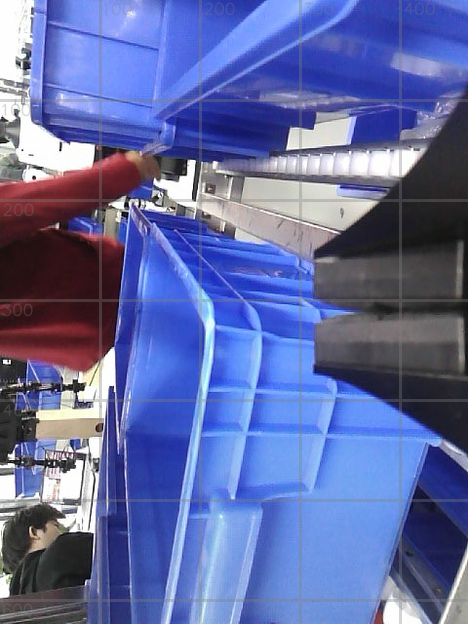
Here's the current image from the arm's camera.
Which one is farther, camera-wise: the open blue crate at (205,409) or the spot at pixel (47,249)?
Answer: the spot at pixel (47,249)
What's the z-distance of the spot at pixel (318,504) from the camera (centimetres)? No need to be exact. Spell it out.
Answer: thirty centimetres
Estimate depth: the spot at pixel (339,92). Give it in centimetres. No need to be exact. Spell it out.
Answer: thirty centimetres
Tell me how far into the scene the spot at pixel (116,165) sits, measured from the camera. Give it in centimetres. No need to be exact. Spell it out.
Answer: ninety-six centimetres
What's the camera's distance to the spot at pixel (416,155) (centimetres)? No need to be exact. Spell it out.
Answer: thirty-eight centimetres
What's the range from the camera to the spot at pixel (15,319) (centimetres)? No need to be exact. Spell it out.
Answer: one hundred seven centimetres
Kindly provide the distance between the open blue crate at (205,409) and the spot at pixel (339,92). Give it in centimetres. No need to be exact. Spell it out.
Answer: twenty-one centimetres
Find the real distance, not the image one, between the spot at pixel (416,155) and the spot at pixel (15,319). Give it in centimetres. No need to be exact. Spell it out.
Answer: ninety-three centimetres
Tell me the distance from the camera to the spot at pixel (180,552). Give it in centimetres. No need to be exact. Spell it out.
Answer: twenty-seven centimetres
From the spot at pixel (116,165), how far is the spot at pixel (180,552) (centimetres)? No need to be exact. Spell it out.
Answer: eighty-three centimetres
